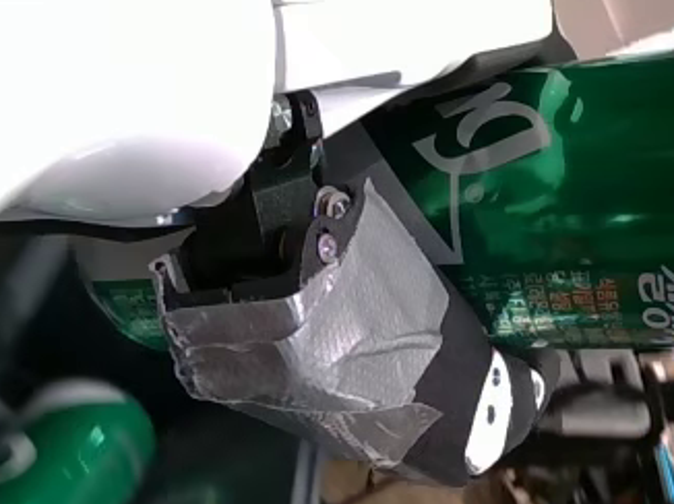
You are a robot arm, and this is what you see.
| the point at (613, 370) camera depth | 186.2 cm. |
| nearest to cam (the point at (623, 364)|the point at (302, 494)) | The point at (302, 494). |
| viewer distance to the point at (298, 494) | 30.4 cm. |
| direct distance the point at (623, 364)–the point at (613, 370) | 5.8 cm. |
